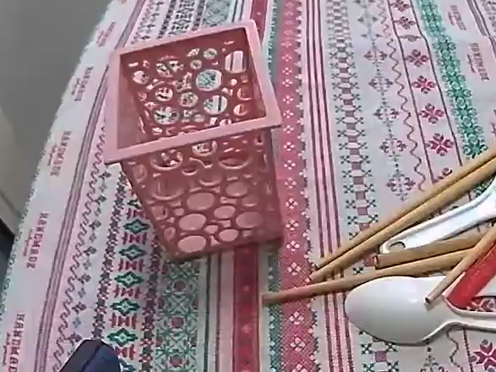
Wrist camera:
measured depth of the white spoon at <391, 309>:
26 centimeters
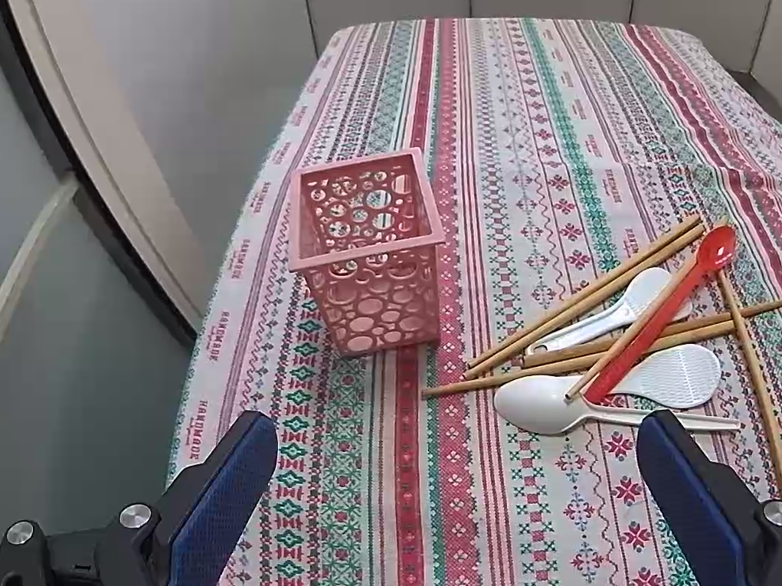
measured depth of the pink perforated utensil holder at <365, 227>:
30 centimeters
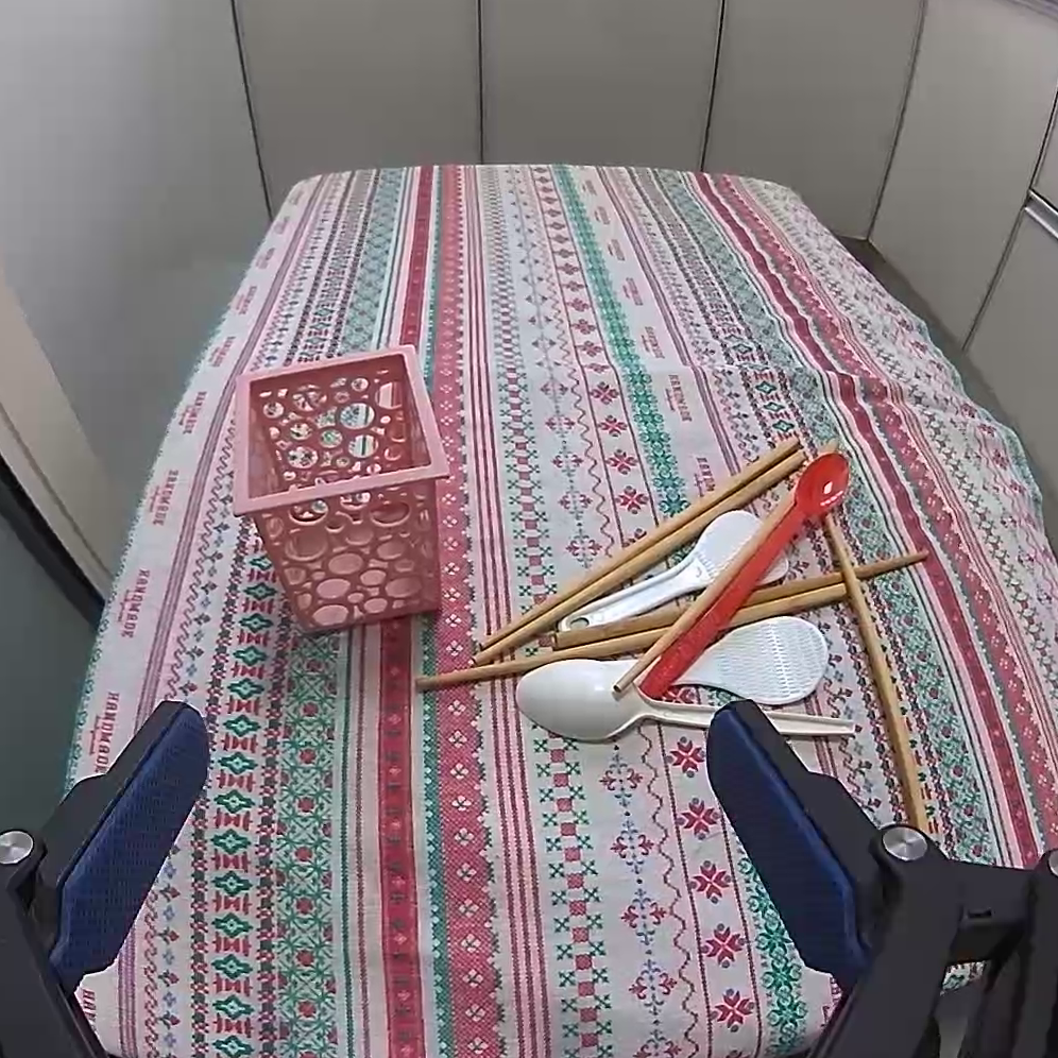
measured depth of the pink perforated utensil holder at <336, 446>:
30 centimeters
